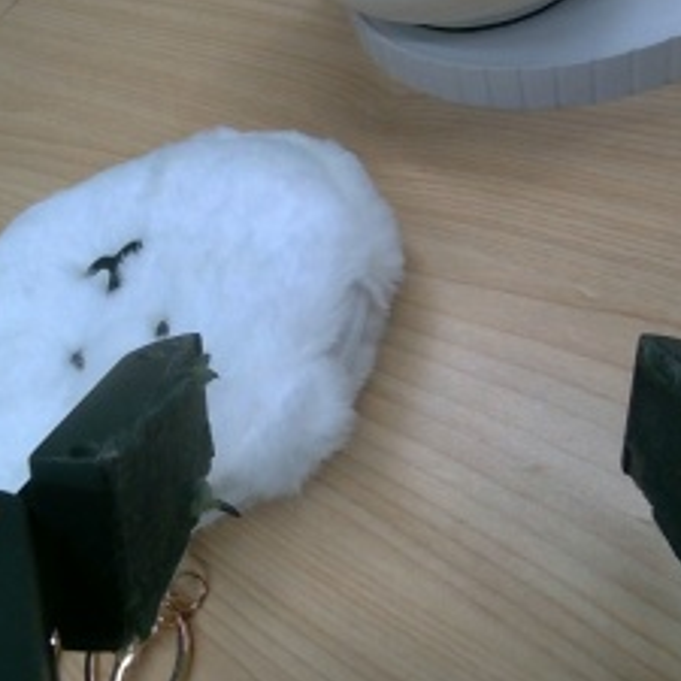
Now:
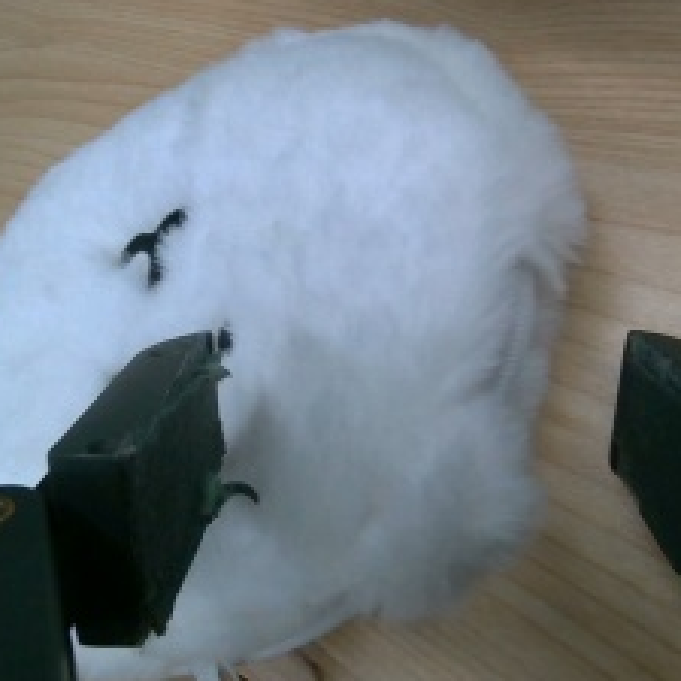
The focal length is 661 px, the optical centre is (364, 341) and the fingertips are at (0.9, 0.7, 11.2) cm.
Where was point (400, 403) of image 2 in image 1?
[274, 358]
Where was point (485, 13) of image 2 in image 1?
[363, 133]
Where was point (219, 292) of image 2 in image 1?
[162, 295]
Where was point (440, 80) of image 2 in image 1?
[321, 172]
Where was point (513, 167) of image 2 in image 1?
[358, 228]
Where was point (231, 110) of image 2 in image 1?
[182, 177]
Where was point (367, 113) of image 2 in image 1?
[273, 188]
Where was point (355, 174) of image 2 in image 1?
[261, 224]
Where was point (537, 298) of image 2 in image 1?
[368, 310]
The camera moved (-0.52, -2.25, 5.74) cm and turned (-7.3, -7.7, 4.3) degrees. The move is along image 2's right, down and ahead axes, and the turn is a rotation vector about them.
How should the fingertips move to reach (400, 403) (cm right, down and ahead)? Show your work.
In image 1: (274, 358)
Lens distortion: small
Corrected for the turn = (274, 358) rotated by (7.3, 7.7, -4.3) degrees = (362, 277)
Parallax in y = 277 - 403 = -126 px
Pixels from centre = 277 - 341 = -64 px
Depth = (focal length * move down - pixels from centre * move ahead) / parallax = (661 * (-2.25) - (-64) * 5.74) / (-126) = (-1487.25 - (-367.36)) / (-126) = -1119.89 / (-126) = 8.9 cm
Right of the camera = (x - centre x) * depth / focal length = (400 - 364) * 8.9 / 661 = 0.5 cm
Down from the camera = (y - centre y) * depth / focal length = (403 - 341) * 8.9 / 661 = 0.8 cm
Offset = (right, down, depth) - fingertips = (0.5, 0.8, 8.9) - (0.9, 0.7, 11.2) = (-0.4, 0.1, -2.3) cm
If I closed now, would that point be between the fingertips? yes
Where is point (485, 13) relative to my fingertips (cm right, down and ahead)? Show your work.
In image 1: (363, 133)
Lens distortion: small
Corrected for the turn = (363, 133) rotated by (7.3, 7.7, -4.3) degrees = (435, 31)
Parallax in x = 435 - 485 = -50 px
Pixels from centre = 435 - 364 = 71 px
Depth = (focal length * move right - pixels from centre * move ahead) / parallax = (661 * (-0.52) - 71 * 5.74) / (-50) = (-343.72 - 407.54) / (-50) = -751.26 / (-50) = 15.0 cm
Right of the camera = (x - centre x) * depth / focal length = (485 - 364) * 15.0 / 661 = 2.7 cm
Down from the camera = (y - centre y) * depth / focal length = (13 - 341) * 15.0 / 661 = -7.4 cm
Offset = (right, down, depth) - fingertips = (2.7, -7.4, 15.0) - (0.9, 0.7, 11.2) = (1.8, -8.1, 3.8) cm
If I closed now, would that point be between the fingertips? no
